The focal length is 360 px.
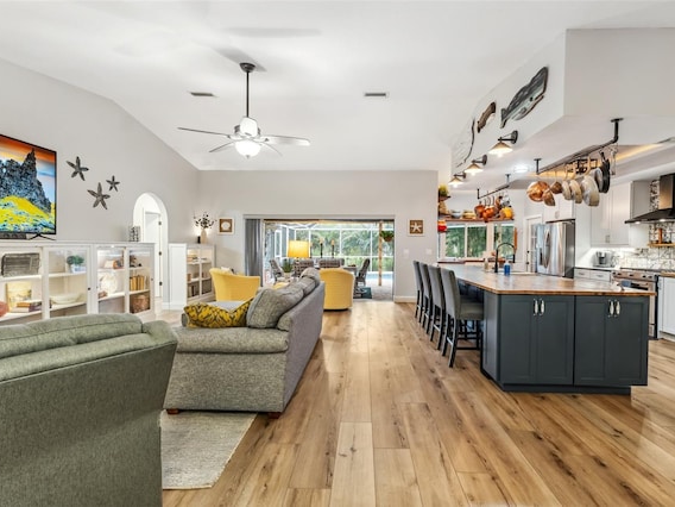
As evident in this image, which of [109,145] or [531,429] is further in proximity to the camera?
[109,145]

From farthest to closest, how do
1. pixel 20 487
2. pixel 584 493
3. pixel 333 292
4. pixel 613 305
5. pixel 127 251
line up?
pixel 333 292 > pixel 127 251 > pixel 613 305 > pixel 584 493 > pixel 20 487

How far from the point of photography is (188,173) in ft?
25.2

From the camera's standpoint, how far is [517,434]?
2.27 metres

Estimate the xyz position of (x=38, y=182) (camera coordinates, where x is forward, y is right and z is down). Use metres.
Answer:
(4.34, -3.48, -0.83)

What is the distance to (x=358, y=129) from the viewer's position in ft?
19.4

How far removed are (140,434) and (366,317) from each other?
4.84 m

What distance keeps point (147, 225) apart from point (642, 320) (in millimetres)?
7936

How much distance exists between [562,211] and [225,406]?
264 inches

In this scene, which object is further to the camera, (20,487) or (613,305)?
(613,305)

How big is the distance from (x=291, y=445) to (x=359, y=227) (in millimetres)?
11241

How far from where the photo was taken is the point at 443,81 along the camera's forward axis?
12.9 feet

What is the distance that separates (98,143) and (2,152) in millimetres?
1419

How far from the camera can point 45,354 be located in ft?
3.77

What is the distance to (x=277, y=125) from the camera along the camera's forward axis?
5.82 meters

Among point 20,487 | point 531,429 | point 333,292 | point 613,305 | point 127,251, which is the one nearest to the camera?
point 20,487

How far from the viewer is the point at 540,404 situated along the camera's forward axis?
2.73 m

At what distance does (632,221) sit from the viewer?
5.24m

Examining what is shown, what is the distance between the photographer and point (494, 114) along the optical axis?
4116mm

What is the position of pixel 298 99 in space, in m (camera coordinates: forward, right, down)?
(4.77, -0.50, -2.04)

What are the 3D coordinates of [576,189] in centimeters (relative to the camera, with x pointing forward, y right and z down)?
(367, 254, -67)

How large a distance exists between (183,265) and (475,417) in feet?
20.0

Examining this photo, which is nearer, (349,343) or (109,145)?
(349,343)
